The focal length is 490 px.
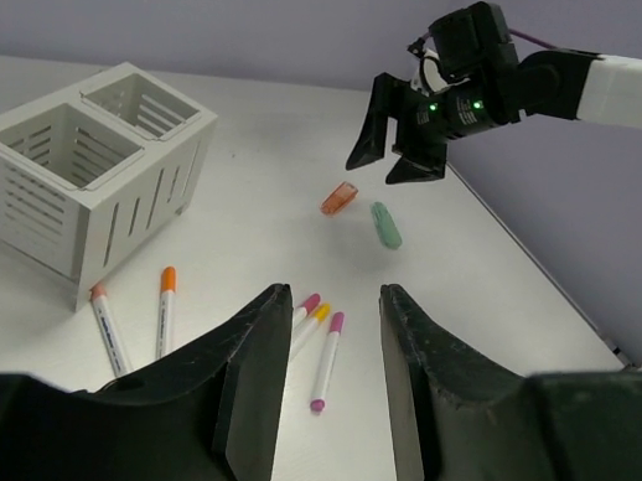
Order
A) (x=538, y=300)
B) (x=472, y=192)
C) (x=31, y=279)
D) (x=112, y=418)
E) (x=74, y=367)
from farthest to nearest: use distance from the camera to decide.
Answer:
(x=472, y=192) > (x=538, y=300) > (x=31, y=279) > (x=74, y=367) > (x=112, y=418)

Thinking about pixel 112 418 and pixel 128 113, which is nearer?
pixel 112 418

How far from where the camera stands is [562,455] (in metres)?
0.030

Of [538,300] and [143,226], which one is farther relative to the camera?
[538,300]

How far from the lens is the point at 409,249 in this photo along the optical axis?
698mm

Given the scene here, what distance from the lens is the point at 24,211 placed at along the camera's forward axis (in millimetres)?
389

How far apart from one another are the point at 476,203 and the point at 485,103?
432 mm

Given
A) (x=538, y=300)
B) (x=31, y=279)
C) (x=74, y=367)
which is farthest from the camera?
(x=538, y=300)

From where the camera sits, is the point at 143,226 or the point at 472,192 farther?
the point at 472,192

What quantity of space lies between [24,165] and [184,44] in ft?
1.500

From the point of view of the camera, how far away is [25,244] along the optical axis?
1.371 feet

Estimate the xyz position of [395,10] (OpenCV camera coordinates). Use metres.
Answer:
(0.140, -0.429, 0.891)

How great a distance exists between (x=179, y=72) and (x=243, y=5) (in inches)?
5.65

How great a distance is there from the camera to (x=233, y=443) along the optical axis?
0.081 metres

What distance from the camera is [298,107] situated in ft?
2.768

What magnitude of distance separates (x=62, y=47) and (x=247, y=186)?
308 millimetres

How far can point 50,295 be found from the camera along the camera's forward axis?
0.436 meters

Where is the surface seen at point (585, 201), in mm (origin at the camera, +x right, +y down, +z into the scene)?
(453, -67, 798)

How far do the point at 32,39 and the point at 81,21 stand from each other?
0.204 feet

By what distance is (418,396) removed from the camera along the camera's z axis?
0.225 feet

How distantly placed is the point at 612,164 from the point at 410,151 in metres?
0.424

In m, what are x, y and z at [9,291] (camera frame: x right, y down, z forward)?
(-0.262, 0.043, 0.423)

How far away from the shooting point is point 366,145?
563 millimetres
